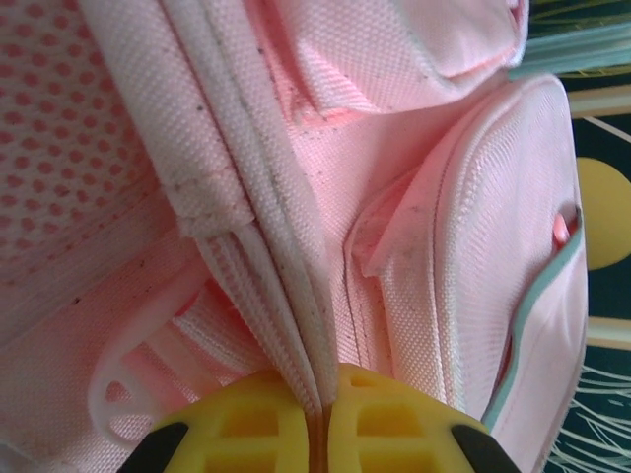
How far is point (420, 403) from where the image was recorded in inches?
2.76

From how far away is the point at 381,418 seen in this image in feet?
0.233

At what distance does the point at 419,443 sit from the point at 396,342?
0.181 ft

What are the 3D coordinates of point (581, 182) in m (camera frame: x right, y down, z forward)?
(0.417, -0.087, 0.602)

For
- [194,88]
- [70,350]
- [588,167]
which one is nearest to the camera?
[194,88]

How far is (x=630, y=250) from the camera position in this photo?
1.862 ft

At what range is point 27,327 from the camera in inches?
2.99

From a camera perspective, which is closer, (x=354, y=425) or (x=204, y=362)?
(x=354, y=425)

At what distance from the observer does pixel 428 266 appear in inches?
4.29

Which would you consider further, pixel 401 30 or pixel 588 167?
pixel 588 167

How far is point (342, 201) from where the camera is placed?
0.117 meters

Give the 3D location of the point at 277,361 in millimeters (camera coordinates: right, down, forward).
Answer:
(-7, 23, 73)

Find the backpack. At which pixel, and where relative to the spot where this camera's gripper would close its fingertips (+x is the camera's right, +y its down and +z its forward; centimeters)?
(297,326), offset (-0.5, -1.7, -1.9)

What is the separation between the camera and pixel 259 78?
0.223 feet

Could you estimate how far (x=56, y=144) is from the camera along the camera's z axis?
7.1cm

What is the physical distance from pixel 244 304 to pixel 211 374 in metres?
0.033

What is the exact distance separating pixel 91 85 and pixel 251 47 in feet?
0.100
